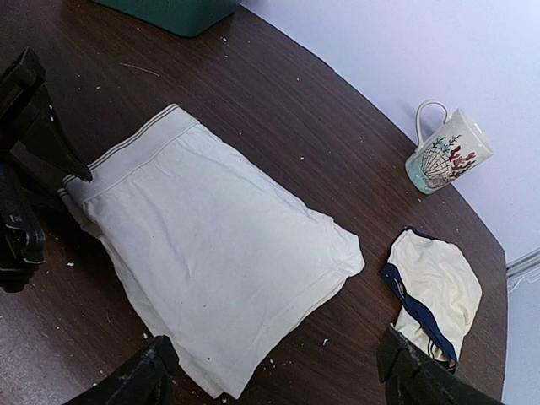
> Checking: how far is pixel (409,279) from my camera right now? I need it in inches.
About 12.0 inches
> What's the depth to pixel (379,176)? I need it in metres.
About 0.400 metres
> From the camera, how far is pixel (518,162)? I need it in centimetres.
About 42.3 centimetres
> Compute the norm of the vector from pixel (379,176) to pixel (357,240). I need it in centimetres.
About 15.0 centimetres
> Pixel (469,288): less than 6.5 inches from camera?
No
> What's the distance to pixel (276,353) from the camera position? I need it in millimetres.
About 208 millimetres
